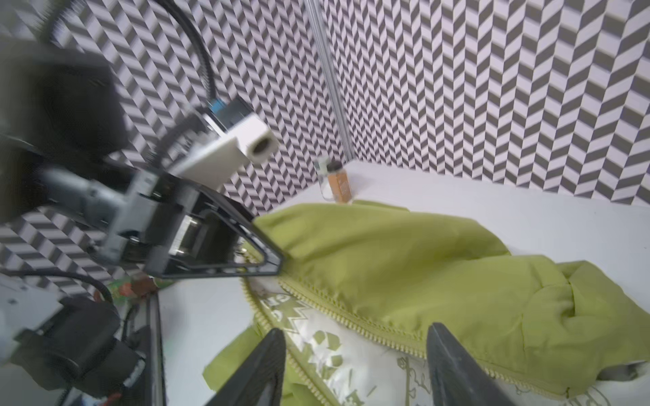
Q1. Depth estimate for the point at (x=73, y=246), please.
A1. 51.4 cm.

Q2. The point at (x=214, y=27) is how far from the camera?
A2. 57.5 cm.

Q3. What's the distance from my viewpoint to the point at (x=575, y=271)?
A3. 25.9 cm.

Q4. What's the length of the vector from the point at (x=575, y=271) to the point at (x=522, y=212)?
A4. 18.9 cm.

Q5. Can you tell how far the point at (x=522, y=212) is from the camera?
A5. 42.4 cm.

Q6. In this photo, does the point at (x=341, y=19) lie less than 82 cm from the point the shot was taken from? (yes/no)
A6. Yes.

